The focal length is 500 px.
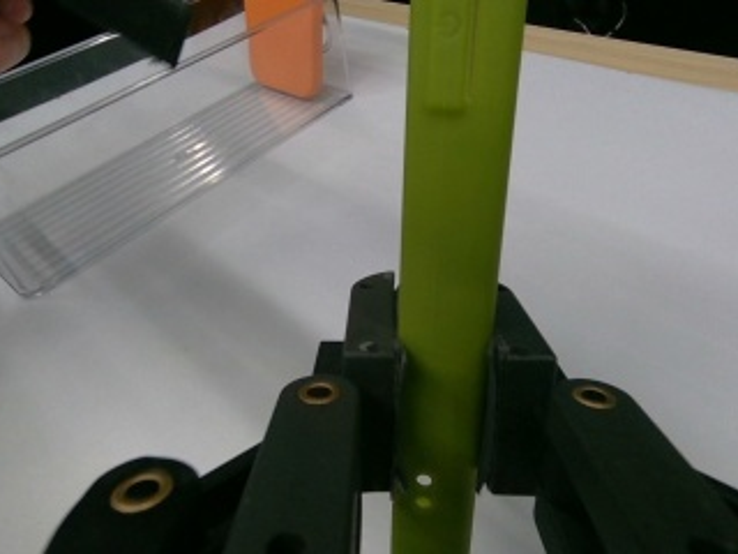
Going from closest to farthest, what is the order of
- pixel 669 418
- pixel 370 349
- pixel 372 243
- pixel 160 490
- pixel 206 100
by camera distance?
pixel 160 490, pixel 370 349, pixel 669 418, pixel 372 243, pixel 206 100

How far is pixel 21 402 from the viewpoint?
219 mm

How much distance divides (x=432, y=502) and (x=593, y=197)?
0.215 m

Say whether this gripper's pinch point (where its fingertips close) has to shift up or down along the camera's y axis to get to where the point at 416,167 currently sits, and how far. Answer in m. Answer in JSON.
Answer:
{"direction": "up", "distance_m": 0.022}

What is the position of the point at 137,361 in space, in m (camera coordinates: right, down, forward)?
(-0.103, 0.038, 0.225)

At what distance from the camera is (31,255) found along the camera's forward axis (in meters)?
0.285

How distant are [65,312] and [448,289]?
0.244 m

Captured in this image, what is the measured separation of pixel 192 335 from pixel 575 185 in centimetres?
20.8

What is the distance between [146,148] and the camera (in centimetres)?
35.7

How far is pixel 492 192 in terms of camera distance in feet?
0.236

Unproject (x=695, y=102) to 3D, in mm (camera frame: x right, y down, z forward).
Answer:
(199, -106, 300)

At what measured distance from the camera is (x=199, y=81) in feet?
1.230

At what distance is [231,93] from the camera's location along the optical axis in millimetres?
398

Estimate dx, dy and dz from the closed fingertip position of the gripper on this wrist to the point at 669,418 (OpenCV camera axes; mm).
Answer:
(94, 43, 59)

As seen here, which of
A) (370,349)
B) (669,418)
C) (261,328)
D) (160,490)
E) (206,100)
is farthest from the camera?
(206,100)

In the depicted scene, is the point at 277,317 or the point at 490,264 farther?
the point at 277,317

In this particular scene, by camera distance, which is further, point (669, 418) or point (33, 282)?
point (33, 282)

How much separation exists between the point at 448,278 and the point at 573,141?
10.08 inches

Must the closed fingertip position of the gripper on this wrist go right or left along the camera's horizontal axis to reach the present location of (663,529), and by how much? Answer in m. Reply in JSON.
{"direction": "right", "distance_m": 0.016}

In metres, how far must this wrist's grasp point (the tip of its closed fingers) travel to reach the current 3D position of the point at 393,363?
0.039

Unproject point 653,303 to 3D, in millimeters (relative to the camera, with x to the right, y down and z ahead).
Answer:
(118, 11, 205)

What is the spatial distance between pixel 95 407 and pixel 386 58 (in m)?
0.331

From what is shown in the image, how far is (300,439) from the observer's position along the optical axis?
6.0 cm

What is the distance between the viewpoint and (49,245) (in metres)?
0.290

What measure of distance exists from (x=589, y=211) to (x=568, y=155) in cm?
5.1

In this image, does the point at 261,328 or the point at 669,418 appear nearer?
the point at 669,418

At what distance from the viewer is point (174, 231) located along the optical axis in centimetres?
28.8
